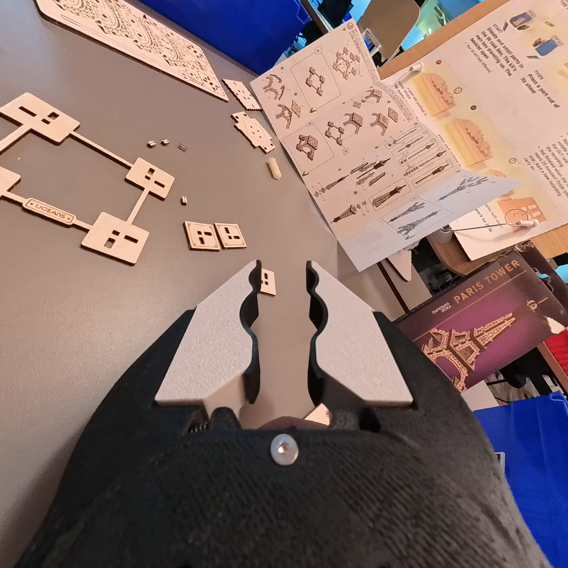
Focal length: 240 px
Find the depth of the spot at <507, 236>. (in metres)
About 0.276 metres.
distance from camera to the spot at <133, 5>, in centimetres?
Around 25.4 centimetres.
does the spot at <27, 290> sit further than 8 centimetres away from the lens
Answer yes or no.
yes
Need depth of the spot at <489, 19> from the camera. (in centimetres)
About 31.4 centimetres from the camera.
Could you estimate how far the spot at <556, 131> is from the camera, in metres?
Its depth is about 0.276 metres.
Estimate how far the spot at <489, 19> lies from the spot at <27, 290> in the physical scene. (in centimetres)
56.0 centimetres or so.
